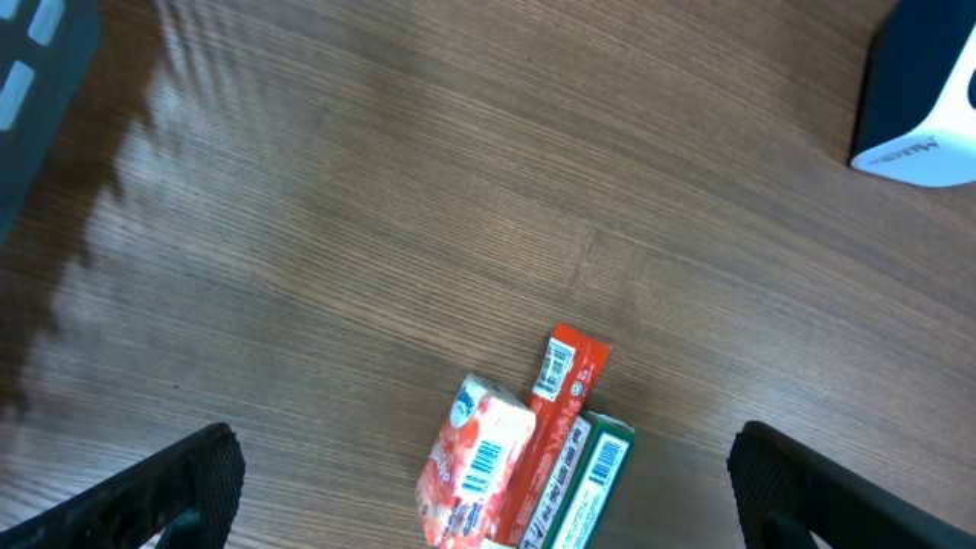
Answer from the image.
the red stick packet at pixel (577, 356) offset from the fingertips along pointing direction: 16.3 cm.
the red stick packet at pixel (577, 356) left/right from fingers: Right by 5.0 cm.
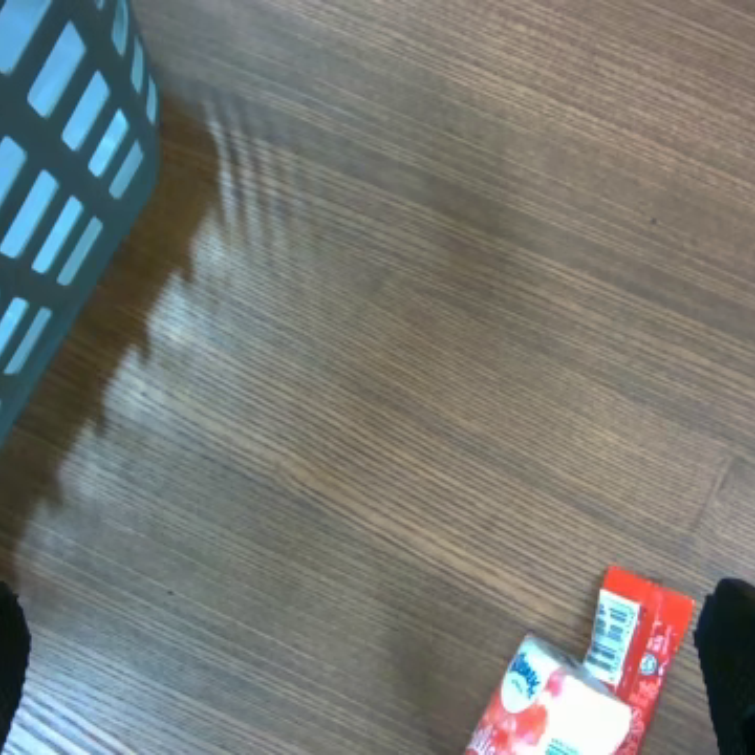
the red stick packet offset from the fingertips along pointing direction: 12.9 cm.
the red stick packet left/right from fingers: Right by 11.0 cm.
